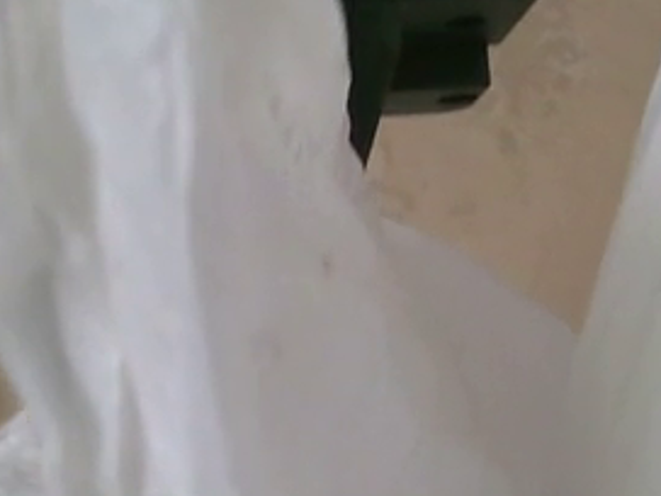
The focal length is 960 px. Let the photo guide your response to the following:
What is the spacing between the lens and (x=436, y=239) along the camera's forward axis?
1.551 ft

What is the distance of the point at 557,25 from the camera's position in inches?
22.52

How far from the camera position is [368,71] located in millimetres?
133

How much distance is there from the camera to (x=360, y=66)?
132 mm

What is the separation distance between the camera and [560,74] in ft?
1.777

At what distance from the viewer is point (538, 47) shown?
1.841ft

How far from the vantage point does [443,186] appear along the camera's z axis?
19.63 inches

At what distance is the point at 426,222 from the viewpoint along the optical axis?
485 mm
